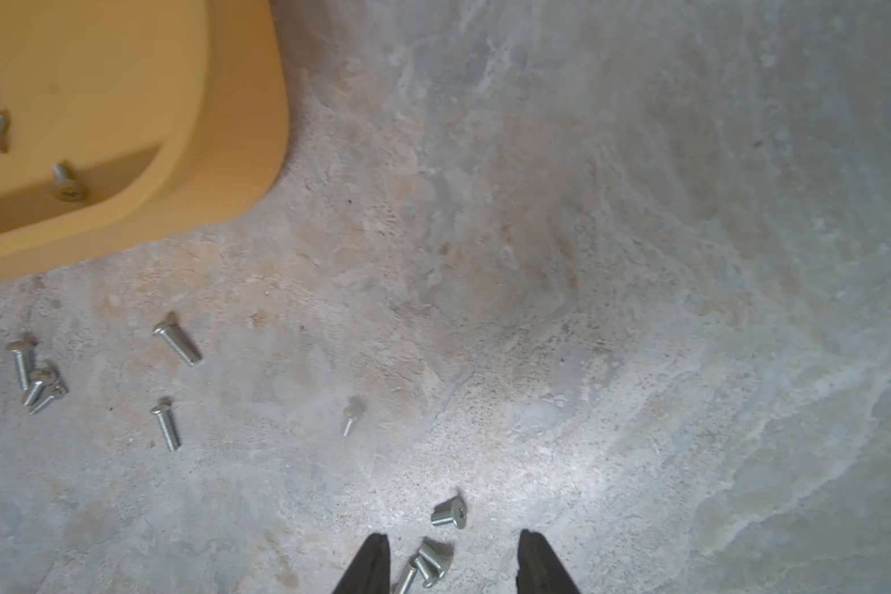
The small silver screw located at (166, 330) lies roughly 17.2 cm from the fingertips.
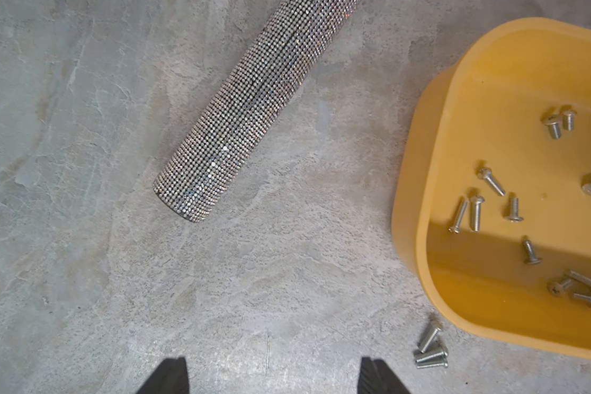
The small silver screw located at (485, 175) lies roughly 21.4 cm from the fingertips.
